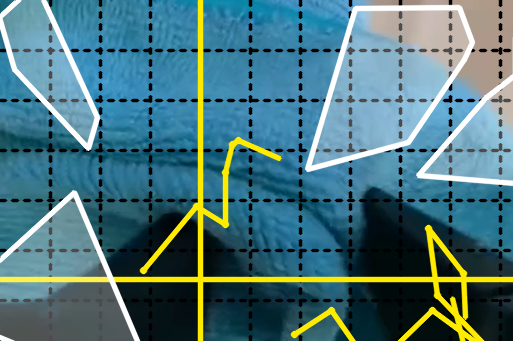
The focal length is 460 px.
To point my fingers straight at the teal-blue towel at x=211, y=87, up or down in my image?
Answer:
For the jaws to point directly at the teal-blue towel at x=211, y=87, the camera frame direction is up.
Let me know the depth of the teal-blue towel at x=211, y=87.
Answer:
In this image, the depth of the teal-blue towel at x=211, y=87 is roughly 9.6 centimetres.
